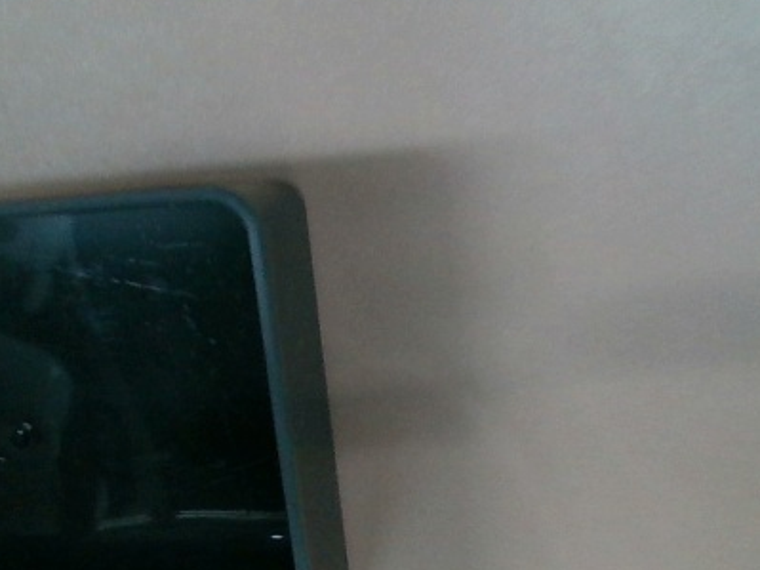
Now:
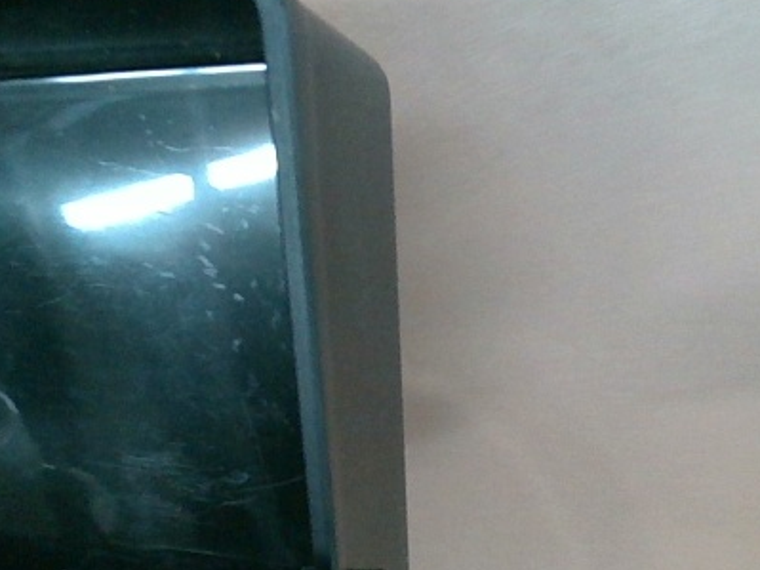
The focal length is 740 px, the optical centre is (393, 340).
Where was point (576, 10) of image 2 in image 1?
[716, 24]
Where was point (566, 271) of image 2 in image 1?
[691, 252]
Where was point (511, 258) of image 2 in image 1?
[642, 239]
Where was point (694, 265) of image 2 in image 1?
out of view
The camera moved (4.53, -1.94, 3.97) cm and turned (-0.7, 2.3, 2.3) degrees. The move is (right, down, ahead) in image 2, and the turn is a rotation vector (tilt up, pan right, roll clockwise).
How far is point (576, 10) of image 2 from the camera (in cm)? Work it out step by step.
Same point in image 1: (716, 24)
Lens distortion: small
With the camera's turn undone = (716, 24) rotated by (0.7, -2.3, -2.3) degrees = (670, 6)
Disparity in x = 670 - 576 = 94 px
Pixels from centre = 670 - 393 = 277 px
Depth = (focal length * move right - pixels from centre * move ahead) / disparity = (740 * 4.53 - 277 * 3.97) / 94 = (3352.2 - 1099.69) / 94 = 2252.51 / 94 = 24.0 cm
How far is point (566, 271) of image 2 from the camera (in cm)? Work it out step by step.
Same point in image 1: (691, 252)
Lens distortion: small
With the camera's turn undone = (691, 252) rotated by (0.7, -2.3, -2.3) degrees = (654, 233)
Disparity in x = 654 - 566 = 88 px
Pixels from centre = 654 - 393 = 261 px
Depth = (focal length * move right - pixels from centre * move ahead) / disparity = (740 * 4.53 - 261 * 3.97) / 88 = (3352.2 - 1036.17) / 88 = 2316.03 / 88 = 26.3 cm
